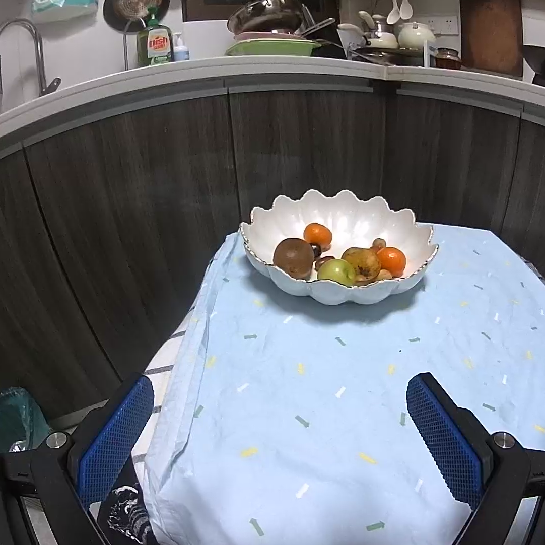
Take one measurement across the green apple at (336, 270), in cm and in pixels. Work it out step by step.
Real size ≈ 4.5 cm
Edges: (320, 267), (355, 274)
Size in the image = √((355 - 320)² + (274 - 267)²) = 36 px
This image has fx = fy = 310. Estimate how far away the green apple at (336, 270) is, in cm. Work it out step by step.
Distance = focal length · real size / size in the image = 310 · 4.5 / 36 = 38.8 cm
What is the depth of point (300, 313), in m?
0.384
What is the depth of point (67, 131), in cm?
38.7
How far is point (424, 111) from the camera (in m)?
0.600
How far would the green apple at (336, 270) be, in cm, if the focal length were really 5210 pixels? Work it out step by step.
Distance = focal length · real size / size in the image = 5210 · 4.5 / 36 = 651.2 cm
